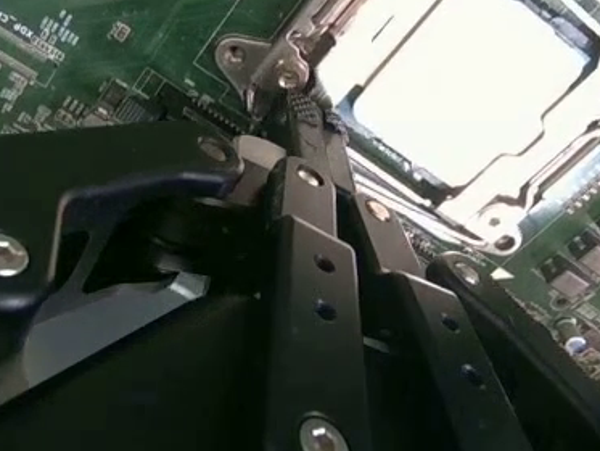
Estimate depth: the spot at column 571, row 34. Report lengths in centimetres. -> 14.7 cm
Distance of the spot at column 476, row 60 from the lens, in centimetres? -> 14.6 cm
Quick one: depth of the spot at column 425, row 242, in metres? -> 0.187 m
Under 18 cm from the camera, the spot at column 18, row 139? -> yes
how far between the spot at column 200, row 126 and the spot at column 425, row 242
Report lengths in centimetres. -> 9.3 cm
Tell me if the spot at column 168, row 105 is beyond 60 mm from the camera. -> yes
